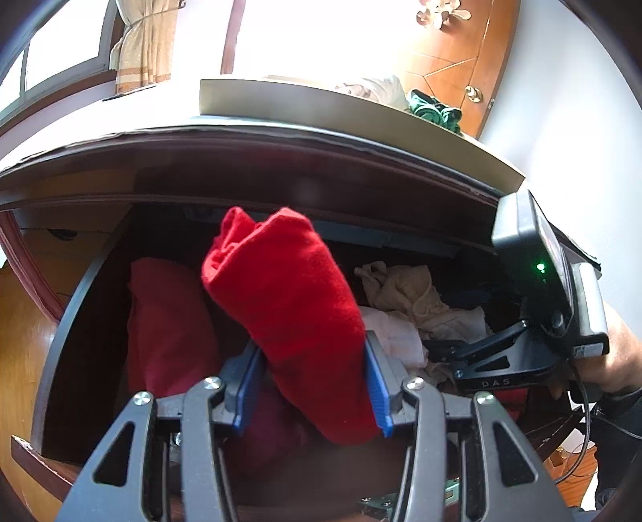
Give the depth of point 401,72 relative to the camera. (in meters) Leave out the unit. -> 0.89
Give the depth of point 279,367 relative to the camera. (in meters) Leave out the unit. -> 0.10
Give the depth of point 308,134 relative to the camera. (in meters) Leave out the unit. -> 0.13
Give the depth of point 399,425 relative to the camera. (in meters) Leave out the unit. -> 0.06
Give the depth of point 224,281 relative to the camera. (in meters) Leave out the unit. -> 0.08
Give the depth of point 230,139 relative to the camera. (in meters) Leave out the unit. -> 0.13
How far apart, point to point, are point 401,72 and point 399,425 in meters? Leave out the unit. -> 1.43
